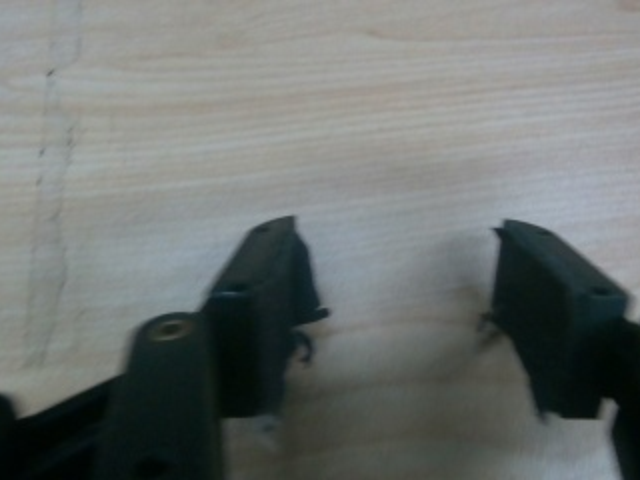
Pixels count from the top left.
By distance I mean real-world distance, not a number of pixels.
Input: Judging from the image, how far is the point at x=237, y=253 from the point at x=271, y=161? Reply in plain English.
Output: The distance is about 5.1 cm.
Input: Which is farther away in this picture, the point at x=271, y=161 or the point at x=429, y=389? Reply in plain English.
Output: The point at x=271, y=161, I'd say.
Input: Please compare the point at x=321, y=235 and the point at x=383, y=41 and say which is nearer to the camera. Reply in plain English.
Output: The point at x=321, y=235 is closer to the camera.
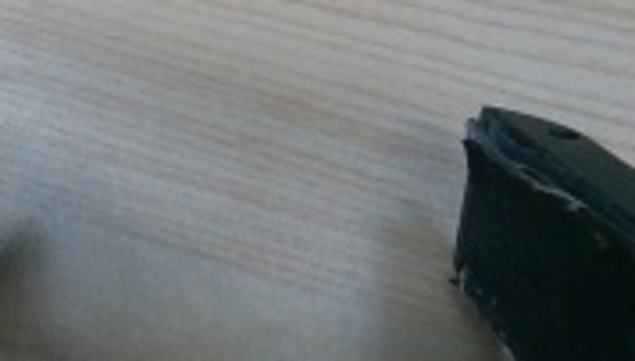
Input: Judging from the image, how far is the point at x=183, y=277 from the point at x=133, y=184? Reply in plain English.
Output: The distance is about 1.6 cm.
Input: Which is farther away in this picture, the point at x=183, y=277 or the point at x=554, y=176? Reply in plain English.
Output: The point at x=183, y=277, I'd say.
